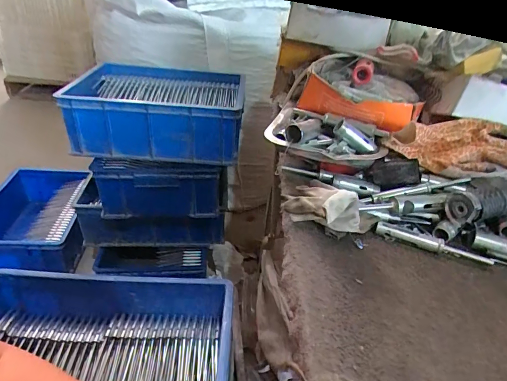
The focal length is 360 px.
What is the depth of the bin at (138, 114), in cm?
90.6
